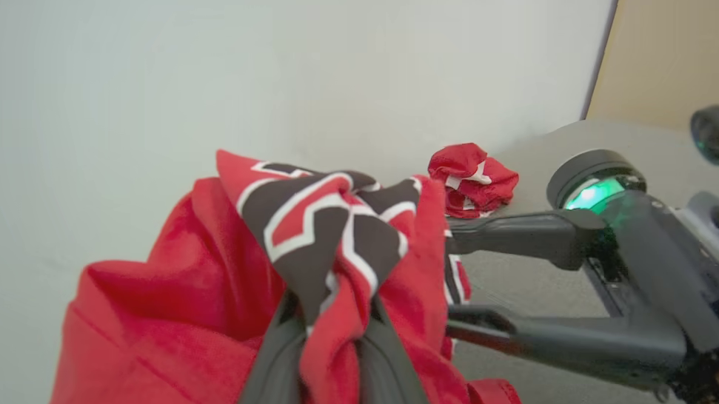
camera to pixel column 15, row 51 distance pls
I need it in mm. That's 376 millimetres.
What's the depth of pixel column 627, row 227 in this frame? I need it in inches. Roughly 6.4 inches from the viewpoint.
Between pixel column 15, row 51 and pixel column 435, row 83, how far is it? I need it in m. Approximately 0.787 metres.
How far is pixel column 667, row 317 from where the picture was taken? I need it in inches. Pixel column 667, row 317 sits about 5.2 inches away.
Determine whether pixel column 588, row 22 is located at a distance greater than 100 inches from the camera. No
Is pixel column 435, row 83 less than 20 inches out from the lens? No
